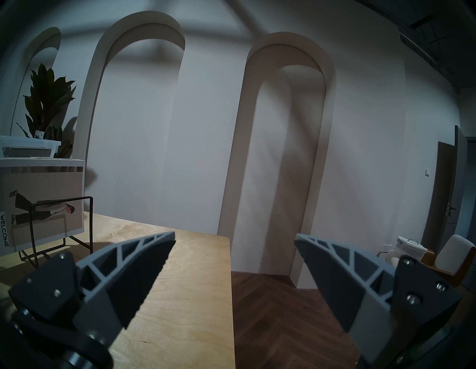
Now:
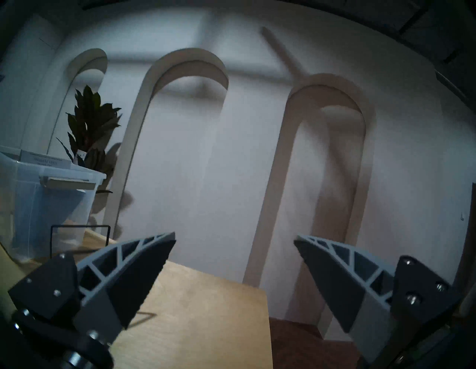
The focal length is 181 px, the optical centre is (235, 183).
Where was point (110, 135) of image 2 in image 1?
[66, 110]
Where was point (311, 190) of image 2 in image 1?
[275, 150]
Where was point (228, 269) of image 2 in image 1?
[201, 231]
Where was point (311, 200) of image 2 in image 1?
[275, 160]
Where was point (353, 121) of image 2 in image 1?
[314, 81]
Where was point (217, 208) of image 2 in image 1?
[184, 174]
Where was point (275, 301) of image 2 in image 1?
[248, 257]
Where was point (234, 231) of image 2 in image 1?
[202, 195]
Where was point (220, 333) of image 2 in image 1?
[180, 274]
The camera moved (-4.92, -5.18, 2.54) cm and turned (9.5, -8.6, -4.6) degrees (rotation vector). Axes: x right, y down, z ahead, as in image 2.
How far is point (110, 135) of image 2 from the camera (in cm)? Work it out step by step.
Same point in image 1: (66, 110)
Lens distortion: too large to triangulate
Depth ≈ 148.8 cm
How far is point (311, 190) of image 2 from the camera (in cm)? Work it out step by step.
Same point in image 1: (275, 150)
Lens distortion: small
With the camera's turn undone = (275, 150) rotated by (-9.5, 8.6, 4.6) degrees = (305, 184)
Parallax in x = 305 − 311 = -6 px, too small to triangulate
Depth ≈ 153.4 cm
